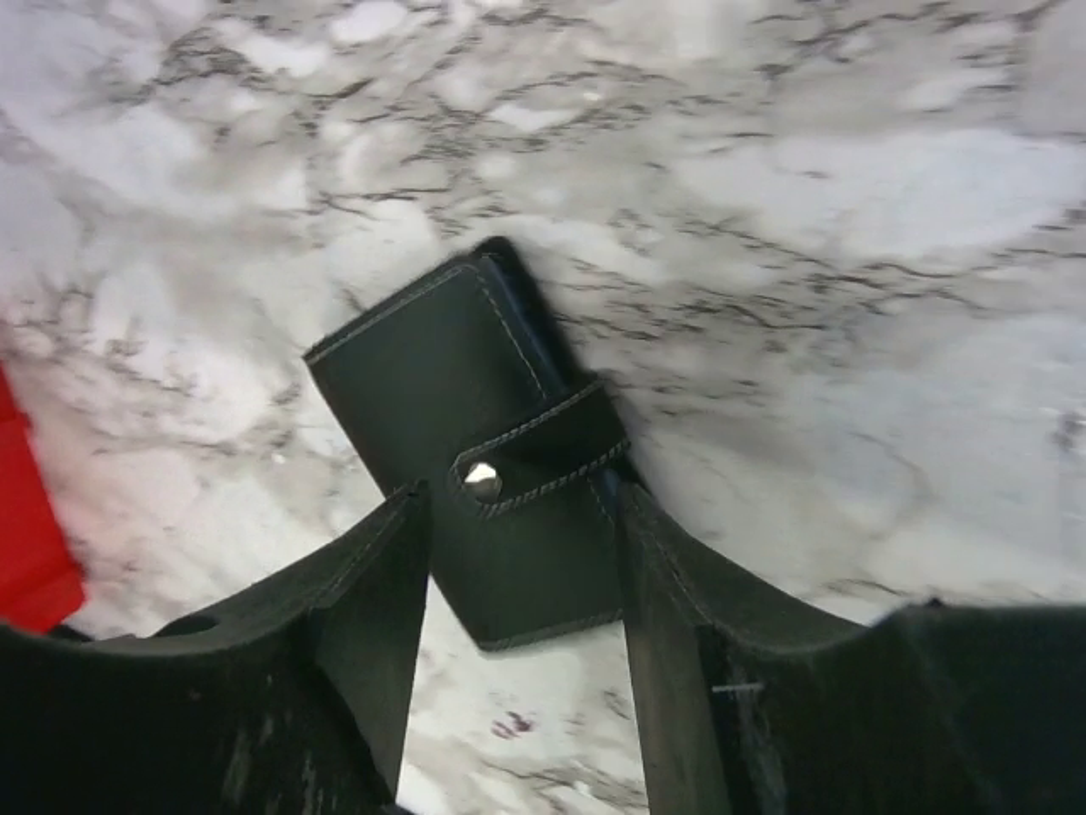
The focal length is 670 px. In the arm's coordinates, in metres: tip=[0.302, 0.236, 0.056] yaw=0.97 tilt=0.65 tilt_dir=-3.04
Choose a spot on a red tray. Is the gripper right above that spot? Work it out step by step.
Red tray: pixel (39, 573)
Where the gripper would land: (563, 460)
Offset right in the image ≈ -0.300 m
Offset up in the image ≈ -0.127 m
Image right, in the arm's axes = (cos(yaw), sin(yaw)) = (cos(0.97), sin(0.97)) = (0.565, 0.825)
Image up, in the arm's axes = (-sin(yaw), cos(yaw)) = (-0.825, 0.565)
Move = offset right × image right + offset up × image up = -0.300 × (0.565, 0.825) + (-0.127) × (-0.825, 0.565) = (-0.065, -0.319) m
New position = tip + move = (0.302, 0.236) + (-0.065, -0.319) = (0.237, -0.083) m
Length of the move = √((-0.065)² + (-0.319)²) = 0.326 m
Lined up (within 0.02 m)? 0.326 ≥ 0.02, so no
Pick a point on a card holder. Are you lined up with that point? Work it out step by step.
Card holder: pixel (453, 386)
Where the gripper would land: (563, 460)
Offset right in the image ≈ -0.032 m
Offset up in the image ≈ 0.015 m
Image right, in the arm's axes = (cos(yaw), sin(yaw)) = (cos(0.97), sin(0.97)) = (0.565, 0.825)
Image up, in the arm's axes = (-sin(yaw), cos(yaw)) = (-0.825, 0.565)
Move = offset right × image right + offset up × image up = -0.032 × (0.565, 0.825) + 0.015 × (-0.825, 0.565) = (-0.030, -0.018) m
New position = tip + move = (0.302, 0.236) + (-0.030, -0.018) = (0.272, 0.218) m
Length of the move = √((-0.030)² + (-0.018)²) = 0.035 m
Lined up (within 0.02 m)? 0.035 ≥ 0.02, so no
